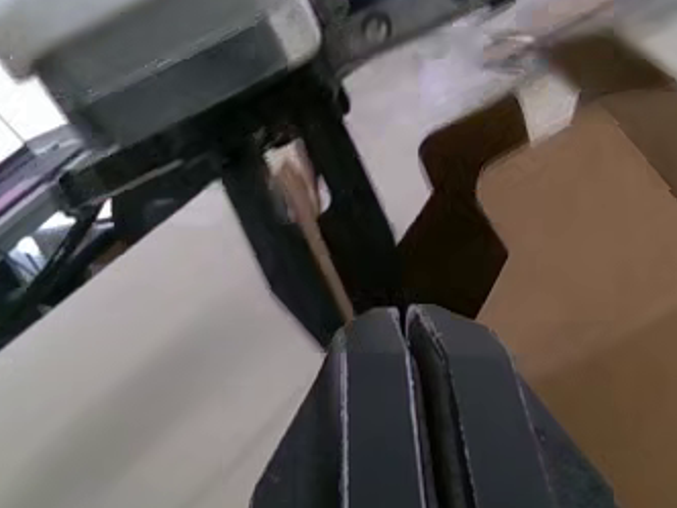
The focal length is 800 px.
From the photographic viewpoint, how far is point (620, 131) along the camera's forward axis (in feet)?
0.455

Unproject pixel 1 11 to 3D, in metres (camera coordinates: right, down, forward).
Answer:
(-0.063, -0.045, 0.152)

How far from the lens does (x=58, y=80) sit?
0.504 feet

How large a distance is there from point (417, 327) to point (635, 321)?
0.133ft

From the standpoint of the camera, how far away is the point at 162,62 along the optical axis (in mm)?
148

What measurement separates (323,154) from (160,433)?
0.957 ft

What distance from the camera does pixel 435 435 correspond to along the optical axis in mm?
70

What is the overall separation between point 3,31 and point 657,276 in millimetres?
124

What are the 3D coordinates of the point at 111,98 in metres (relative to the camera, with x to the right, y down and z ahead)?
(-0.043, -0.029, 0.154)

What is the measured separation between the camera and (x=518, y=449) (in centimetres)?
6.6

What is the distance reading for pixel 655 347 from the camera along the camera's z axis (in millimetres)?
110

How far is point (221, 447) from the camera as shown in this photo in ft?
1.265

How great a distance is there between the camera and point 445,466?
0.067 metres

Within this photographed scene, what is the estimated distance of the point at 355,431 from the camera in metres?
0.068

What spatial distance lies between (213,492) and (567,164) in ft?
0.889

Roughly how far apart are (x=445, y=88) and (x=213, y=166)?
50.4 centimetres

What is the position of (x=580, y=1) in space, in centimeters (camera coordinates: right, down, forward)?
(18.2, -19.0, 60.5)
